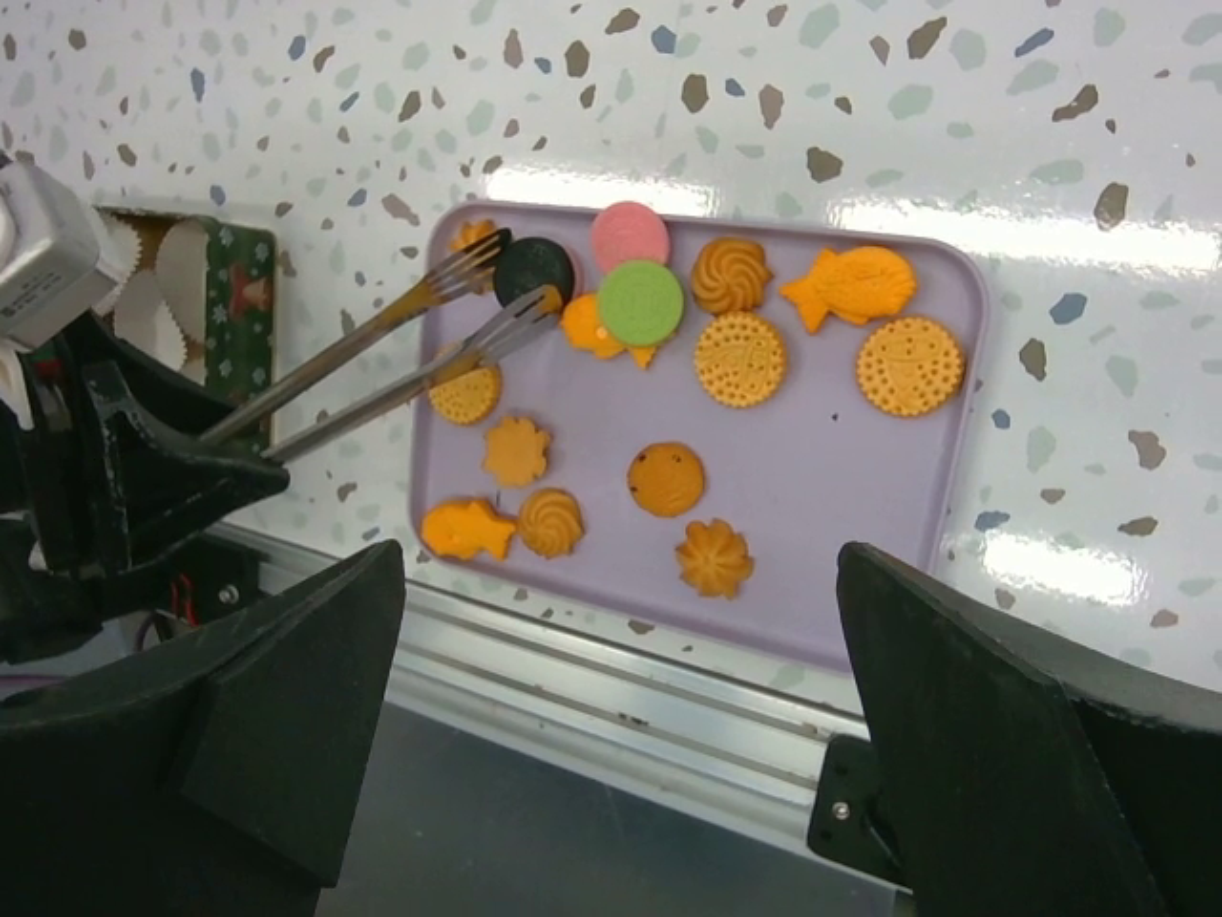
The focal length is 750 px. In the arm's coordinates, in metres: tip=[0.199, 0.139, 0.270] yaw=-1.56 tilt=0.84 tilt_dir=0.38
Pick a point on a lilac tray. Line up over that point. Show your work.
Lilac tray: pixel (812, 472)
Where the gripper would land: (811, 456)
Gap right in the image ~ 0.000 m
Gap up in the image ~ -0.009 m
Image right, in the arm's axes = (cos(yaw), sin(yaw)) = (cos(-1.56), sin(-1.56)) = (0.011, -1.000)
Image up, in the arm's axes = (-sin(yaw), cos(yaw)) = (1.000, 0.011)
Move = gap right * image right + gap up * image up = 0.000 * (0.011, -1.000) + (-0.009) * (1.000, 0.011) = (-0.009, 0.000) m
Target = tip + move = (0.199, 0.139) + (-0.009, 0.000) = (0.190, 0.139) m
Length of the move = sqrt((-0.009)**2 + 0.000**2) = 0.009 m
Lined up to begin with (within 0.02 m)? 0.009 < 0.02, so yes
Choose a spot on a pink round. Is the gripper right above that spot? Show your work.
Pink round: pixel (631, 234)
Where the gripper would land: (811, 456)
Gap right in the image ~ -0.091 m
Gap up in the image ~ 0.114 m
Image right, in the arm's axes = (cos(yaw), sin(yaw)) = (cos(-1.56), sin(-1.56)) = (0.011, -1.000)
Image up, in the arm's axes = (-sin(yaw), cos(yaw)) = (1.000, 0.011)
Move = gap right * image right + gap up * image up = -0.091 * (0.011, -1.000) + 0.114 * (1.000, 0.011) = (0.113, 0.092) m
Target = tip + move = (0.199, 0.139) + (0.113, 0.092) = (0.312, 0.231) m
Length of the move = sqrt(0.113**2 + 0.092**2) = 0.146 m
Lined up (within 0.02 m)? 0.146 >= 0.02, so no
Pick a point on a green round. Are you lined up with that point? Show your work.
Green round: pixel (638, 295)
Where the gripper would land: (811, 456)
Gap right in the image ~ -0.085 m
Gap up in the image ~ 0.082 m
Image right, in the arm's axes = (cos(yaw), sin(yaw)) = (cos(-1.56), sin(-1.56)) = (0.011, -1.000)
Image up, in the arm's axes = (-sin(yaw), cos(yaw)) = (1.000, 0.011)
Move = gap right * image right + gap up * image up = -0.085 * (0.011, -1.000) + 0.082 * (1.000, 0.011) = (0.081, 0.086) m
Target = tip + move = (0.199, 0.139) + (0.081, 0.086) = (0.280, 0.225) m
Length of the move = sqrt(0.081**2 + 0.086**2) = 0.118 m
Lined up (within 0.02 m)? 0.118 >= 0.02, so no
